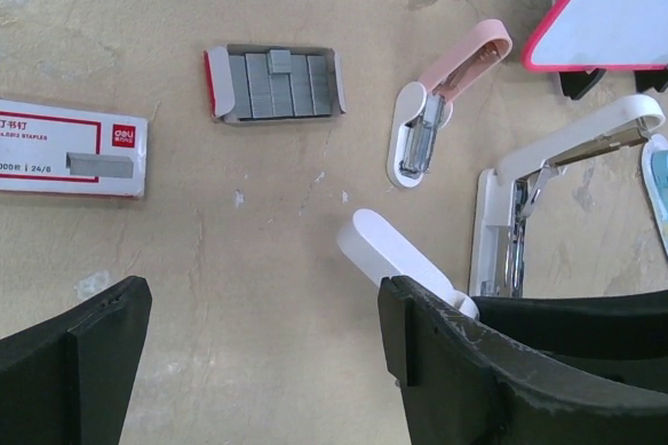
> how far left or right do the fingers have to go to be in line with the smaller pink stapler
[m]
right: 0.087
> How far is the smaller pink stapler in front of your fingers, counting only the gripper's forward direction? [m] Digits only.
0.170
